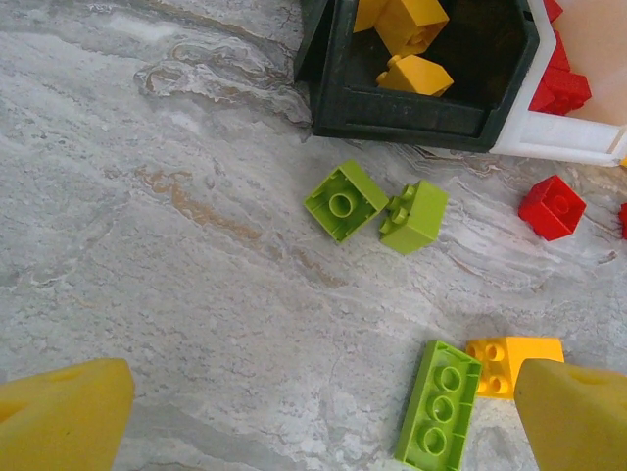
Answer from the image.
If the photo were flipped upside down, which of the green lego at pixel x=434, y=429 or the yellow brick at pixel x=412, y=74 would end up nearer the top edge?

The green lego.

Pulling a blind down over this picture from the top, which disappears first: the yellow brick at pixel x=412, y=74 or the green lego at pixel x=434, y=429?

The yellow brick.

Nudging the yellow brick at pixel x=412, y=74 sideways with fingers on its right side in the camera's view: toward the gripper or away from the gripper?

Toward the gripper.

